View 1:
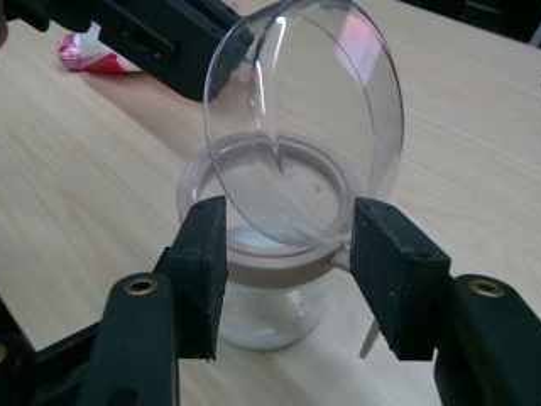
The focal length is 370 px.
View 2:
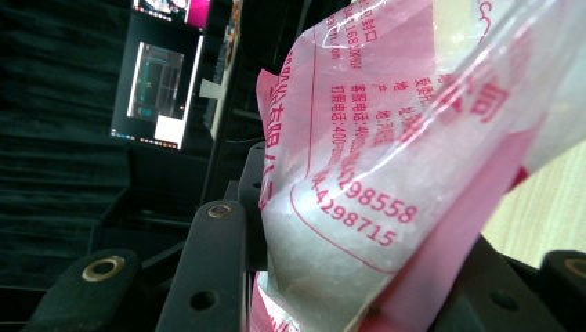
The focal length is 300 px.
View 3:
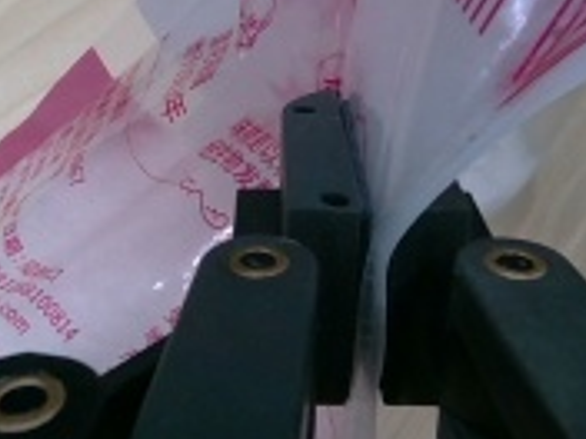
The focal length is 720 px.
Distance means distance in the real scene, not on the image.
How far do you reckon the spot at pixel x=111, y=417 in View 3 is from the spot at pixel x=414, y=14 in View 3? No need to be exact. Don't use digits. fifty-seven millimetres
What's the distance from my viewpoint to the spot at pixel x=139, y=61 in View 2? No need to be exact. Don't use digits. one thousand five hundred millimetres
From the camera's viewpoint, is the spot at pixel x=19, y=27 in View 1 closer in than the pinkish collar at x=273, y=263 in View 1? nope
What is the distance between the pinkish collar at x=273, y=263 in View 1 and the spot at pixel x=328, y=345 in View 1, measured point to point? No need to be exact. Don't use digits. ninety-one millimetres
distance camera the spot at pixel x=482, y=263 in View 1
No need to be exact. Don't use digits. two hundred fifty-two millimetres
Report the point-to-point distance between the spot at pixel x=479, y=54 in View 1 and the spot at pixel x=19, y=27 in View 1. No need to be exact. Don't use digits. five hundred fifty millimetres
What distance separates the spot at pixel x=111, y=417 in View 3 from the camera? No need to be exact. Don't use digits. sixty-five millimetres
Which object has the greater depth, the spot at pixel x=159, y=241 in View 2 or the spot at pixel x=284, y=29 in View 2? the spot at pixel x=159, y=241 in View 2
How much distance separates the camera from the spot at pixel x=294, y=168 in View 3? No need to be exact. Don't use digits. ninety-two millimetres
